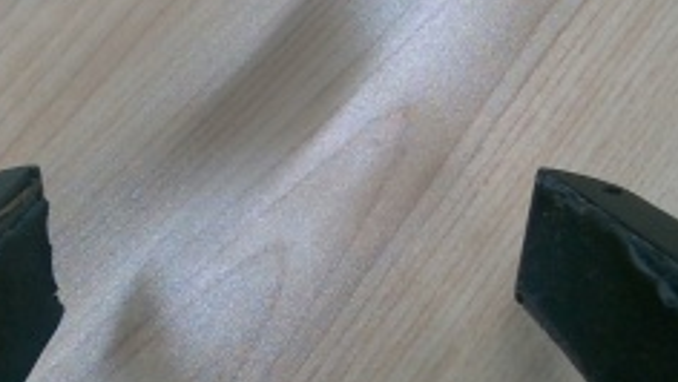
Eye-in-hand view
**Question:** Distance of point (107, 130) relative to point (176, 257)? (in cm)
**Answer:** 3 cm

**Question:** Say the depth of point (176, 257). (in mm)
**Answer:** 125 mm

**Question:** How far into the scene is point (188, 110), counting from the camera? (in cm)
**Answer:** 14 cm

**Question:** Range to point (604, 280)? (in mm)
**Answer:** 88 mm

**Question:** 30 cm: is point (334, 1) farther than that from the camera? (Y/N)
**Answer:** N

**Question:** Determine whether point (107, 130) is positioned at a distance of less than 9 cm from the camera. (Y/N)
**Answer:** N

